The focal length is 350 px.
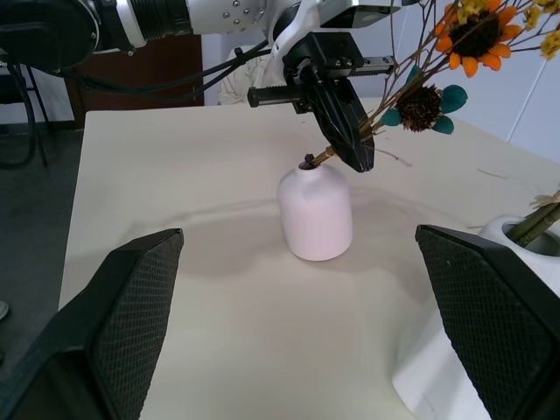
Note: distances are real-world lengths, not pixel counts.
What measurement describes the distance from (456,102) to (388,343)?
7.93 inches

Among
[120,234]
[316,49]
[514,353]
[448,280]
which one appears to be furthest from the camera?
[120,234]

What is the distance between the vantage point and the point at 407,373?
0.23m

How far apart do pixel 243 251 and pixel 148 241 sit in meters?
0.30

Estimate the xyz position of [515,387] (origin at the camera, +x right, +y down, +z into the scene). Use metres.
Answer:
(0.044, 0.033, 0.062)

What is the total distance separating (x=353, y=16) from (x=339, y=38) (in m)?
0.02

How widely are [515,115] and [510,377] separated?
2.585 ft

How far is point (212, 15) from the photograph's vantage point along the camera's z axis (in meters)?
0.29

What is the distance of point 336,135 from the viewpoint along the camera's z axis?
0.25 metres

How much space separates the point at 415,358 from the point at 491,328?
7.29 inches

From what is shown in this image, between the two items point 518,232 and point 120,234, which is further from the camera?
point 120,234

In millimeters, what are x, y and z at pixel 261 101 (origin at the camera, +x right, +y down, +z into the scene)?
(-10, -83, 259)

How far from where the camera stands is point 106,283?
2.59 inches

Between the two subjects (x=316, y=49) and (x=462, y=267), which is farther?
(x=316, y=49)

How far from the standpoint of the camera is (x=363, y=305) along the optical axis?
0.33m

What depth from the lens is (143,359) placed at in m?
0.07

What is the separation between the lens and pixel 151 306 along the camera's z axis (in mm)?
76

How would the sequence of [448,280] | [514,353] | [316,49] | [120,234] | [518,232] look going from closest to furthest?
[514,353] → [448,280] → [518,232] → [316,49] → [120,234]

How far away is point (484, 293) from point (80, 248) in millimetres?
384

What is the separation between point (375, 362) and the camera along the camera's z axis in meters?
0.28

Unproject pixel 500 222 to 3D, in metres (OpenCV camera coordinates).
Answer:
(0.126, 0.007, 0.189)

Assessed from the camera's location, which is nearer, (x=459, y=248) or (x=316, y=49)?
(x=459, y=248)

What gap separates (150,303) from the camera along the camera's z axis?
76 mm
